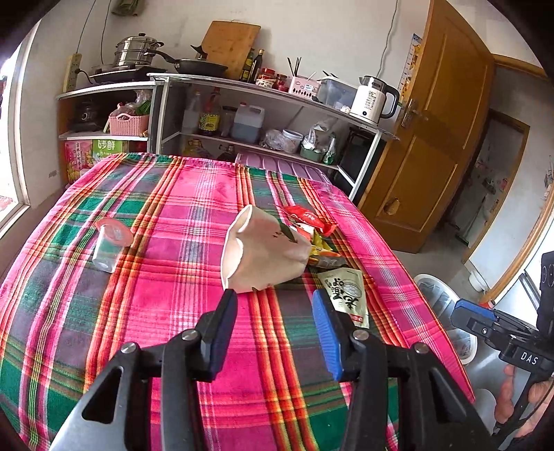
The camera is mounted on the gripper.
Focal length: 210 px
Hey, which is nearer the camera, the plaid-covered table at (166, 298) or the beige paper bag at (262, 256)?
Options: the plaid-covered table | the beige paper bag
the plaid-covered table
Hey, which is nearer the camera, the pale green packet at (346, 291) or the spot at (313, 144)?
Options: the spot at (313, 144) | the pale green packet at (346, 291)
the pale green packet at (346, 291)
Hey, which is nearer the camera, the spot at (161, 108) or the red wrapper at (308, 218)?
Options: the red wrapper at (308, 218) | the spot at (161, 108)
the red wrapper at (308, 218)
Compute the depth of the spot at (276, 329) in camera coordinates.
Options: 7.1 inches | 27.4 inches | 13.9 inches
7.1 inches
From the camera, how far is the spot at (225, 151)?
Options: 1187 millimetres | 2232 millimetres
1187 millimetres
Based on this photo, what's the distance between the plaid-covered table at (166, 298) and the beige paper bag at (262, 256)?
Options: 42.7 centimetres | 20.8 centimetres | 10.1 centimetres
10.1 centimetres
